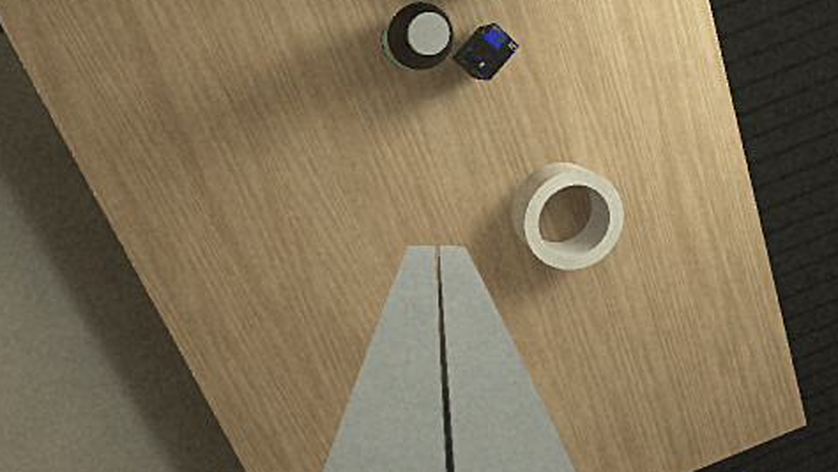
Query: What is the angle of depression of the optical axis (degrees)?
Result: 72
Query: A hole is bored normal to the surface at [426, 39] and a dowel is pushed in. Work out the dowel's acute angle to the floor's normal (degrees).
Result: 0
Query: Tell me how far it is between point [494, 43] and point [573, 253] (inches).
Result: 9
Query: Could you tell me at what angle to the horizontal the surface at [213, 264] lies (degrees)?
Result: 0
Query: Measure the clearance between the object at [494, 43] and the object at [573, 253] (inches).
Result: 5
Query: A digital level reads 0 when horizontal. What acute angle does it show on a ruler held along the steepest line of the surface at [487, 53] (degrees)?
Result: 1
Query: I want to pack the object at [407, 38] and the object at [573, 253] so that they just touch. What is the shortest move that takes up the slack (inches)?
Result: 6
